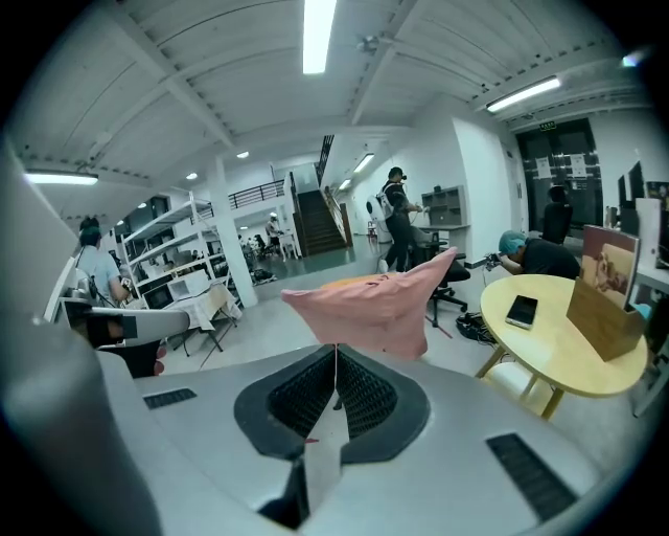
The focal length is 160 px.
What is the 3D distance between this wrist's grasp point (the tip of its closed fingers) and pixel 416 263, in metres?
1.399

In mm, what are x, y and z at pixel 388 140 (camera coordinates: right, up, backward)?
(1246, 3051, -3068)

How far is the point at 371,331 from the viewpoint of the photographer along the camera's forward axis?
0.500m

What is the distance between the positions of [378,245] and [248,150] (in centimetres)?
340.9

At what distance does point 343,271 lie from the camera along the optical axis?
279.0cm

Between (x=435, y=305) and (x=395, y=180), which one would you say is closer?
(x=435, y=305)

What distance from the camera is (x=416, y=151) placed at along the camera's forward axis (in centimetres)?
243.0

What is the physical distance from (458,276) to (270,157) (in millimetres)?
8784

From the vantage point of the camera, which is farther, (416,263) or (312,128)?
(312,128)

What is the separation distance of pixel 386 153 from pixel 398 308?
169.15 inches

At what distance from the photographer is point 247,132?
1870mm

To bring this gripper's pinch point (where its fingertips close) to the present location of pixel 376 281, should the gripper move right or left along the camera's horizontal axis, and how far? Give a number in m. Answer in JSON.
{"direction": "right", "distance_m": 0.119}

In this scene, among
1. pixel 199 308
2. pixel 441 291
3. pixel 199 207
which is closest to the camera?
pixel 199 308

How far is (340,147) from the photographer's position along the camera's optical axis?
317.2 centimetres

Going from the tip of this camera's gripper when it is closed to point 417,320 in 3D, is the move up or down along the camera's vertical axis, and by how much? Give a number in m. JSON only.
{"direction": "down", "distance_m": 0.170}

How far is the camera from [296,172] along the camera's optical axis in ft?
25.509

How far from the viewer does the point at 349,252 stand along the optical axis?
12.050 ft

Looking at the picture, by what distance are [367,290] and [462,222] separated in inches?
97.84

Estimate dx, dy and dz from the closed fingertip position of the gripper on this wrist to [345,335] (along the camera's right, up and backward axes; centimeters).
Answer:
(4.1, -17.9, -42.6)

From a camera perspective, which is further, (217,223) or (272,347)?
(217,223)

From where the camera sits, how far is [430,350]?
1.040 m

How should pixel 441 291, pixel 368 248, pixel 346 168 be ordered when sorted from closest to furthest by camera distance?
pixel 441 291 < pixel 368 248 < pixel 346 168

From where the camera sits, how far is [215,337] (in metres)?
1.712

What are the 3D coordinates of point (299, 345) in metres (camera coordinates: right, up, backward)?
(-0.350, -0.739, -1.427)

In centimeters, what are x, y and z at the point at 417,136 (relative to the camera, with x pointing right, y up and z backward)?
(151.4, 245.8, -224.1)

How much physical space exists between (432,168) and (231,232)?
11.713ft

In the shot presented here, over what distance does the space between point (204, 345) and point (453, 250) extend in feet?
8.370
